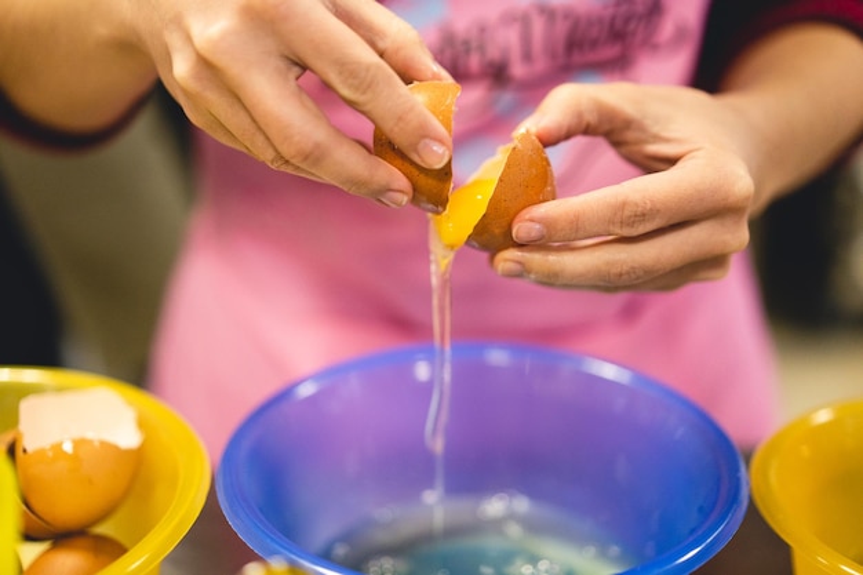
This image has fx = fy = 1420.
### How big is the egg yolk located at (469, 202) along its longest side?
roughly 43 mm

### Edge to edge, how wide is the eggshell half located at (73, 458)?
roughly 42 mm

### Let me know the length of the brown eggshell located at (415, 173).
roughly 42 mm

